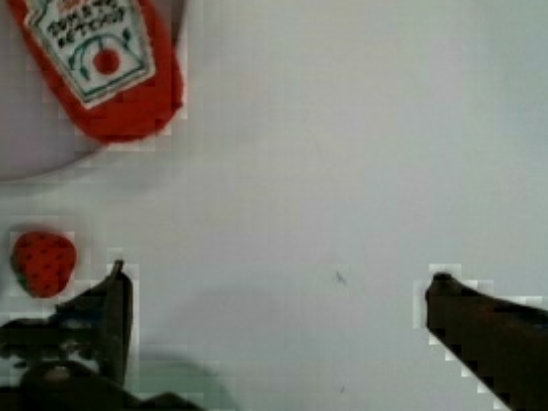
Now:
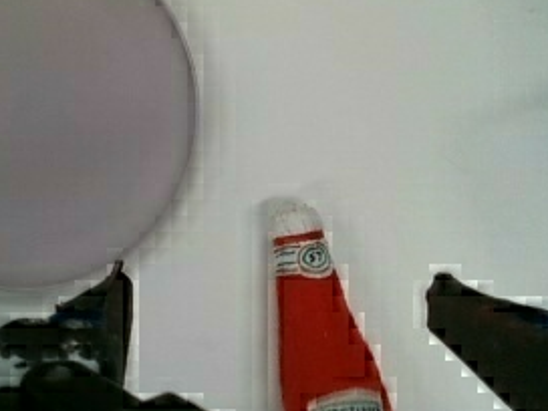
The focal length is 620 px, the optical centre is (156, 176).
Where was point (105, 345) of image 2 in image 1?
on the gripper
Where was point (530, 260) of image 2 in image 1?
out of view
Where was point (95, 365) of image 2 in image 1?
on the gripper
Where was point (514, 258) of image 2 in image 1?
out of view
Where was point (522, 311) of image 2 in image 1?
on the gripper
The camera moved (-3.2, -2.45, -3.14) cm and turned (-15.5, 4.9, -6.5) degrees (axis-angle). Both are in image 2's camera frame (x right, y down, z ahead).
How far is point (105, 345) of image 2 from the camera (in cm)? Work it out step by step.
Same point in image 1: it moves with the camera, so can't triangulate
Depth by eye ≈ 11.4 cm
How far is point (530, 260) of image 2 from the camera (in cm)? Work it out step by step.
Same point in image 1: out of view, so can't triangulate
Depth by eye ≈ 42.7 cm
